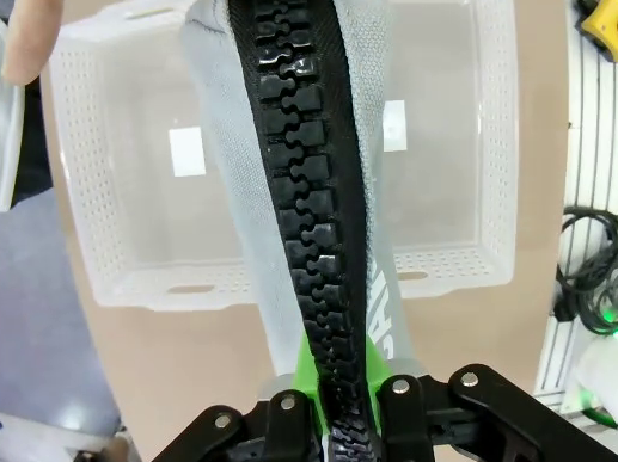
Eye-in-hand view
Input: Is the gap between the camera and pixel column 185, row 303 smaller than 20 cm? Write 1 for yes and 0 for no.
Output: 0
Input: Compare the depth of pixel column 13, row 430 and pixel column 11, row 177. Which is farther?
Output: Pixel column 13, row 430.
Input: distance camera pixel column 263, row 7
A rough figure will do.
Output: About 9 cm.
